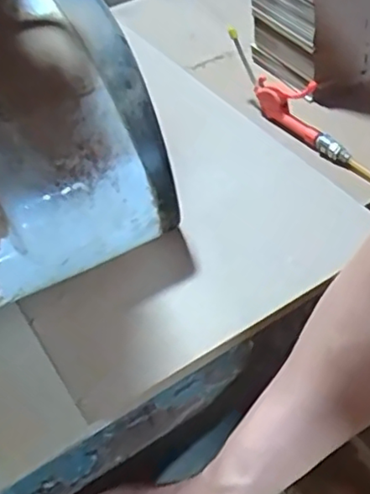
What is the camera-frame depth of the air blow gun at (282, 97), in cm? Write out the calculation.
Opposite edges: (229, 27), (346, 166)
Actual size parallel to the image plane ≈ 25.0 cm
Apparent size = √((346 - 229)² + (166 - 27)²) = 182 px
Focal length ≈ 610 px
Depth = focal length · actual size / apparent size = 610 · 25.0 / 182 = 83.8 cm
